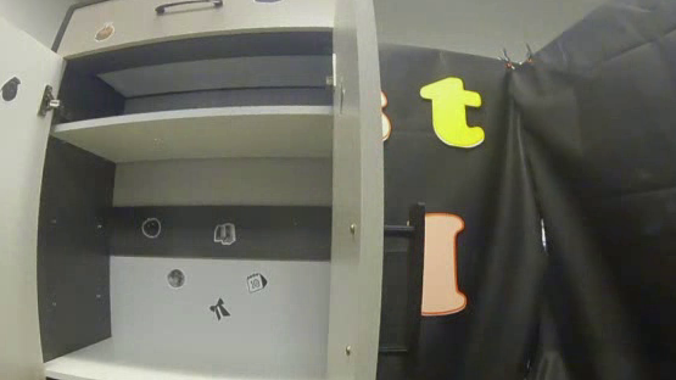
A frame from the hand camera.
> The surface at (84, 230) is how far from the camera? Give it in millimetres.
~622 mm
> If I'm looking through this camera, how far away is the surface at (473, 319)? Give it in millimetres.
~1041 mm
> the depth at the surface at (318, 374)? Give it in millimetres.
~618 mm
